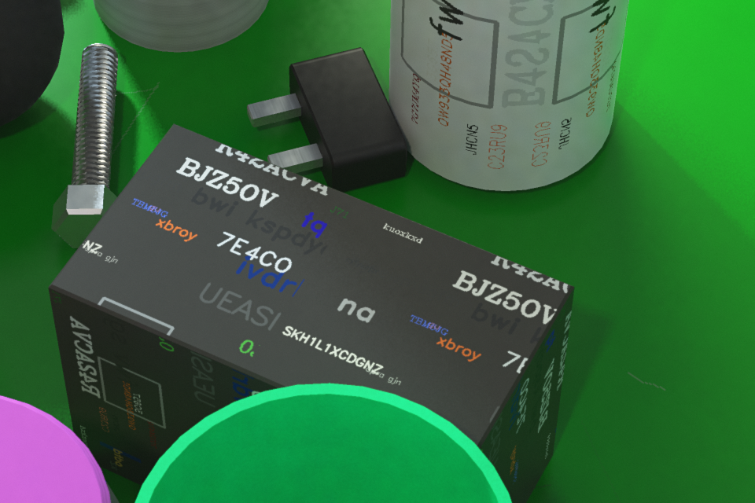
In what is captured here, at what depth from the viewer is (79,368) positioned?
1.967 feet

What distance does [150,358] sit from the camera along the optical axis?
57.7cm

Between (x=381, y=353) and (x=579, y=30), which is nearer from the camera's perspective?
(x=381, y=353)

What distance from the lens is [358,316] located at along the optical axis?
0.570 m

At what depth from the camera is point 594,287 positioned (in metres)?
0.678

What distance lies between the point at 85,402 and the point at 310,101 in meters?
0.137

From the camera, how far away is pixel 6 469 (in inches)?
20.50

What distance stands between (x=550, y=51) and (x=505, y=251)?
0.071m

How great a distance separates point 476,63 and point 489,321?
0.108 m

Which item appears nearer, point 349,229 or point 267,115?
point 349,229

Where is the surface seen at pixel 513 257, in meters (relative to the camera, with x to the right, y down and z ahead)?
(0.041, 0.002, 0.685)

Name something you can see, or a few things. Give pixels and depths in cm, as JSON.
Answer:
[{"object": "charger", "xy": [338, 122], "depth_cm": 69.4}, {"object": "box", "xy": [293, 306], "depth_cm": 57.2}]

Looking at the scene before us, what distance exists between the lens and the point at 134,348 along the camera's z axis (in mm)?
577

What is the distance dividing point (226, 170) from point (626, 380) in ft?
0.459

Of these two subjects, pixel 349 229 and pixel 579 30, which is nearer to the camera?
pixel 349 229

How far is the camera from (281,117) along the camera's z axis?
708 millimetres

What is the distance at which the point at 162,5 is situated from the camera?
0.719 meters

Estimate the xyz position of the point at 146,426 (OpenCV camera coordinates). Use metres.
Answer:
(-0.062, 0.047, 0.605)
